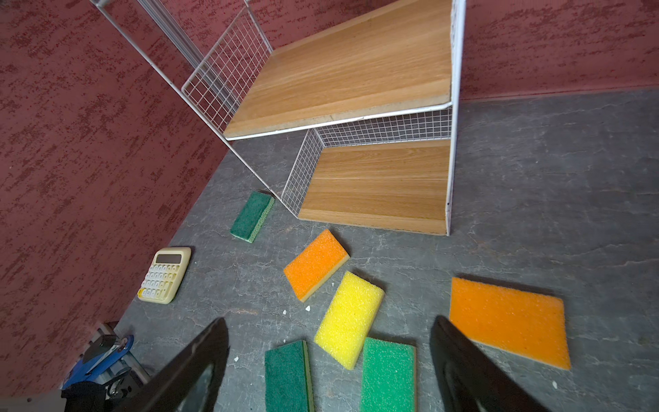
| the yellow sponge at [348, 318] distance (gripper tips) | 0.291 m |
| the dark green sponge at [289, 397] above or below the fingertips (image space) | below |
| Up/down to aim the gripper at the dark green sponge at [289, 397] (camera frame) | down |
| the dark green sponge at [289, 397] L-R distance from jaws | 0.050 m to the left |
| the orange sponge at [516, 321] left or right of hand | right |
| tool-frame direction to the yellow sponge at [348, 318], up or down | down |
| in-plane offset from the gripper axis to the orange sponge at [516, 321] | 0.233 m to the right, 0.161 m down |
